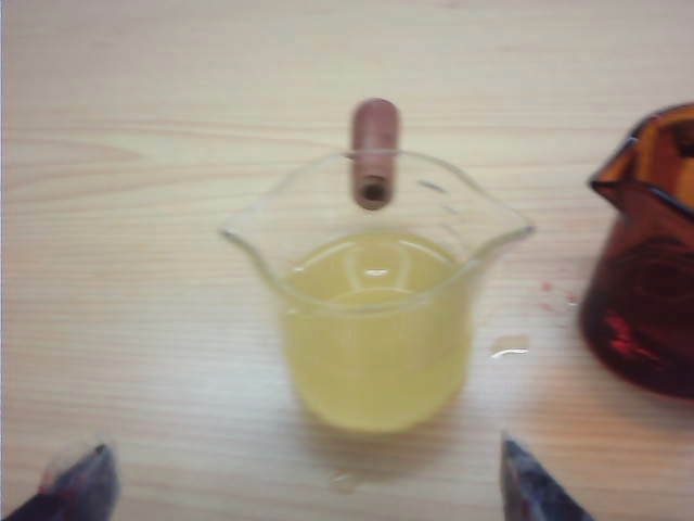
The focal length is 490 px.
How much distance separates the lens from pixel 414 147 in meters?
0.243

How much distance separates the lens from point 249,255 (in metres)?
0.193

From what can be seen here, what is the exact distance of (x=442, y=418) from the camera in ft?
0.468

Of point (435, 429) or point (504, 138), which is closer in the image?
point (435, 429)

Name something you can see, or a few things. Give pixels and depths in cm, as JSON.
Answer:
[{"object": "amber cup", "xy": [645, 250], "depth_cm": 12.6}]

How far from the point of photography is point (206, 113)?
0.284m

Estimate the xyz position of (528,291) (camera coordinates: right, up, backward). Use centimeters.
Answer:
(6.2, -1.1, -17.4)

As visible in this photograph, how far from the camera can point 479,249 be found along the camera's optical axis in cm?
18.9

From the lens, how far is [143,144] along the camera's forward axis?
0.865ft

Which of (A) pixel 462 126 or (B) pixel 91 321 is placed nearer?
(B) pixel 91 321

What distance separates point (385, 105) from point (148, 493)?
0.147m

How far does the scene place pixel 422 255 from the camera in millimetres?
190

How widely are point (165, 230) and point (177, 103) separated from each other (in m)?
0.117

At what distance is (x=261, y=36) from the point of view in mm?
360

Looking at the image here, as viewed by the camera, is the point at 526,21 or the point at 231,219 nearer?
the point at 231,219

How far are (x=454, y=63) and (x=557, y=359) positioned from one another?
0.702ft

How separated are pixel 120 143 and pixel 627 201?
24.5 centimetres

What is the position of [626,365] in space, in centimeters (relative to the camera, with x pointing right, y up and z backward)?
(7.9, -3.1, -14.4)
